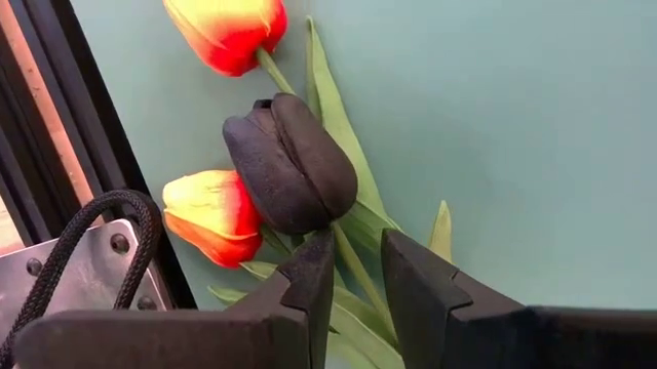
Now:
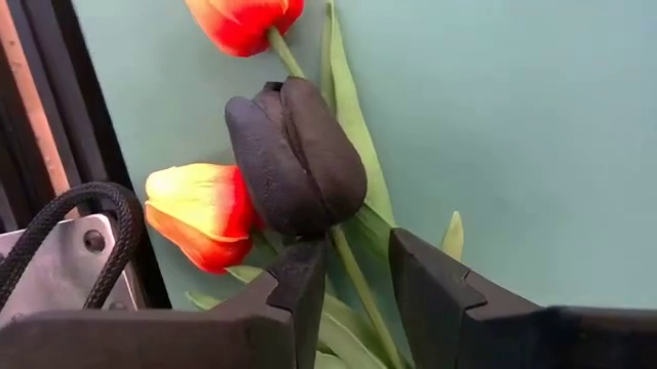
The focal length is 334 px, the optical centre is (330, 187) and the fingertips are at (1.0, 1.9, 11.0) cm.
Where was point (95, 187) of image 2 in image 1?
[117, 194]
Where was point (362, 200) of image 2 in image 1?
[355, 197]
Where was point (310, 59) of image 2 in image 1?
[295, 72]
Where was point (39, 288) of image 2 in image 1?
[75, 288]
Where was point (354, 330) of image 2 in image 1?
[357, 313]
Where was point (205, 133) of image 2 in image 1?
[208, 143]
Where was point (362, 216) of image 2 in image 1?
[355, 211]
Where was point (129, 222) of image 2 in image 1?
[149, 223]
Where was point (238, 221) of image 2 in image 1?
[247, 220]
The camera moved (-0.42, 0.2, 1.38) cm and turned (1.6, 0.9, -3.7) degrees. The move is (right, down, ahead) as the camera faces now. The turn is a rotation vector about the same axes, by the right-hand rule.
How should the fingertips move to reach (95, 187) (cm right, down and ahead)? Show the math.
Same point in image 1: (117, 194)
Lens distortion: small
Without the rotation = (117, 194) rotated by (-1.6, -0.9, 3.7) degrees = (109, 189)
Shift in x = 109 - 95 = 14 px
Pixels from centre = 109 - 330 = -221 px
Depth = (focal length · move right - pixels from centre · move ahead) / shift = (334 · (-0.42) - (-221) · 1.38) / 14 = (-140.28 - (-304.98)) / 14 = 164.7 / 14 = 11.8 cm
Right of the camera = (x - centre x) · depth / focal length = (95 - 330) · 11.8 / 334 = -8.3 cm
Down from the camera = (y - centre y) · depth / focal length = (187 - 187) · 11.8 / 334 = 0.0 cm
Offset = (right, down, depth) - fingertips = (-8.3, 0.0, 11.8) - (1.0, 1.9, 11.0) = (-9.3, -1.9, 0.8) cm
Between the fingers? no
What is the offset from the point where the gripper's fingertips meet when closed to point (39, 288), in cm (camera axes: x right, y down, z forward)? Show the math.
Same point in image 1: (75, 288)
Lens distortion: small
Without the rotation = (75, 288) rotated by (-1.6, -0.9, 3.7) degrees = (58, 282)
Shift in x = 58 - 39 = 19 px
Pixels from centre = 58 - 330 = -272 px
Depth = (focal length · move right - pixels from centre · move ahead) / shift = (334 · (-0.42) - (-272) · 1.38) / 19 = (-140.28 - (-375.36)) / 19 = 235.08 / 19 = 12.4 cm
Right of the camera ≈ -11.0 cm
Down from the camera ≈ 3.8 cm
Offset = (right, down, depth) - fingertips = (-11.0, 3.8, 12.4) - (1.0, 1.9, 11.0) = (-12.0, 1.9, 1.4) cm
Between the fingers? no
